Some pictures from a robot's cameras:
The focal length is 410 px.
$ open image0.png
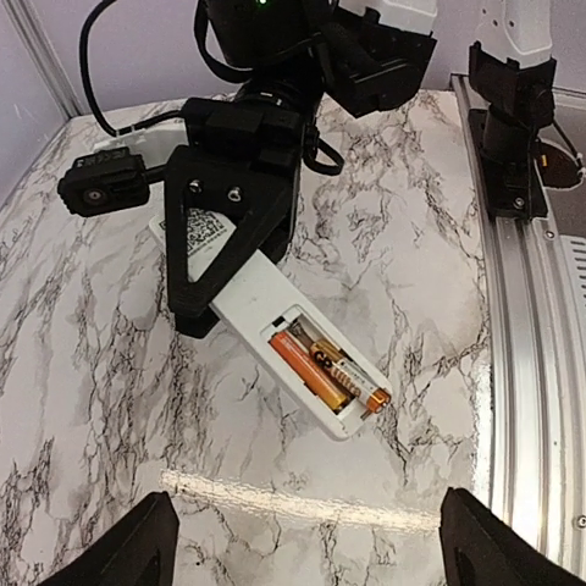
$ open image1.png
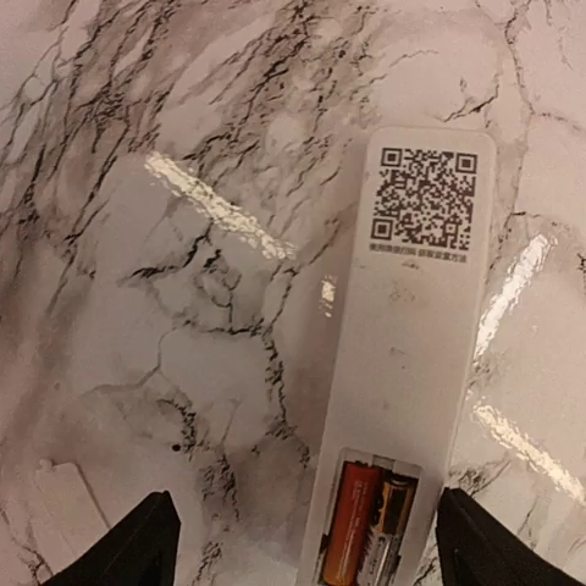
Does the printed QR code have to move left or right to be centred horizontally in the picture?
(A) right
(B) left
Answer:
(B)
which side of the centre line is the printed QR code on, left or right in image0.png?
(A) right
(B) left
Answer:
(B)
